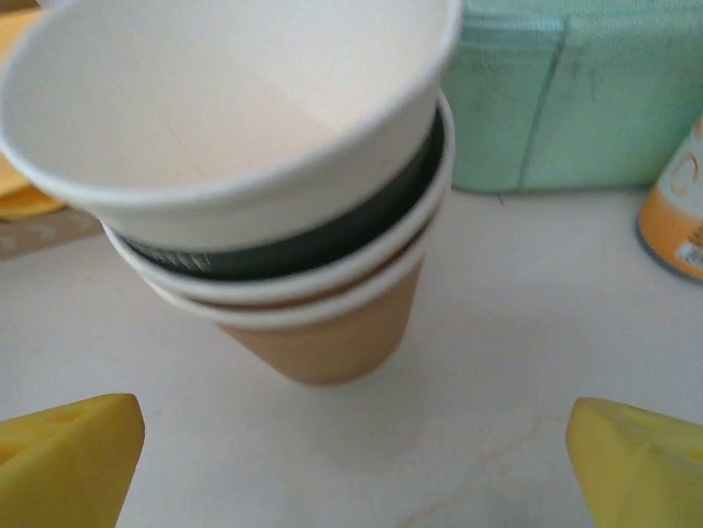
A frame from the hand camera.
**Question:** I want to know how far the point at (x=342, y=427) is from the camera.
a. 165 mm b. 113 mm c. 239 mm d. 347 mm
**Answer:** a

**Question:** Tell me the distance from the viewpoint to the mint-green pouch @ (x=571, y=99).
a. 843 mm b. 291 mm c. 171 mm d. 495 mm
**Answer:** c

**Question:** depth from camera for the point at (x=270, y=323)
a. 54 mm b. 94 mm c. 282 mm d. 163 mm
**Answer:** b

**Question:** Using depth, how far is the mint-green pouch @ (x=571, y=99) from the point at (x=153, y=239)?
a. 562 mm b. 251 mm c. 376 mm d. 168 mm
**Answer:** d

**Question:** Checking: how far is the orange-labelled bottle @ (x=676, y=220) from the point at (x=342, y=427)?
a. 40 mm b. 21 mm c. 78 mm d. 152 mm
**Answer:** d

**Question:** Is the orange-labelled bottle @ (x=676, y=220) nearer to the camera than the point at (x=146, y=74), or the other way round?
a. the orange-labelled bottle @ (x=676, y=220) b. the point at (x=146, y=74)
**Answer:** b

